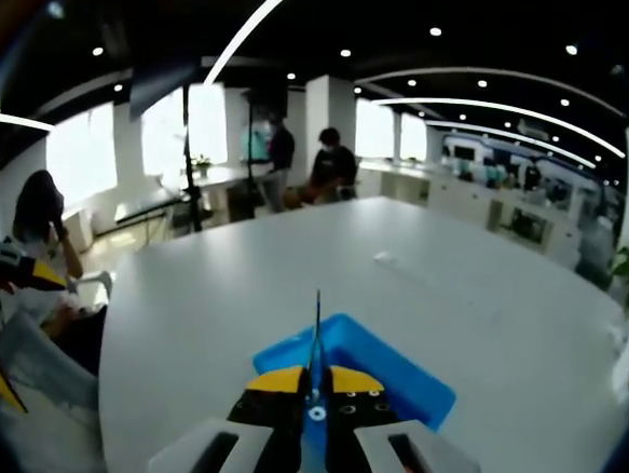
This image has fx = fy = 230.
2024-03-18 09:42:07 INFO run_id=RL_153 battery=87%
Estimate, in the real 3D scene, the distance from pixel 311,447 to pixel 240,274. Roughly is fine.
0.36m
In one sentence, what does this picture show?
It shows a wide-angle view from a gripper held over a blue tray on a pale table, in a large room with people in the background.
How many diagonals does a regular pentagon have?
A regular pentagon has five diagonals.
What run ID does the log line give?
The run ID is RL_153.
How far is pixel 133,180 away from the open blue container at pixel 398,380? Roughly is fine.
4.55m
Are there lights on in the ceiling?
Yes, several are on.
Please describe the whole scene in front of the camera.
A gripper with black and yellow jaws reaches over a large pale table, with a blue tray just beyond and beneath it. A person with long dark hair sits on the left, and a few more people are in the background near bright windows. The room has a dark ceiling with curved strip lights and small round lights.
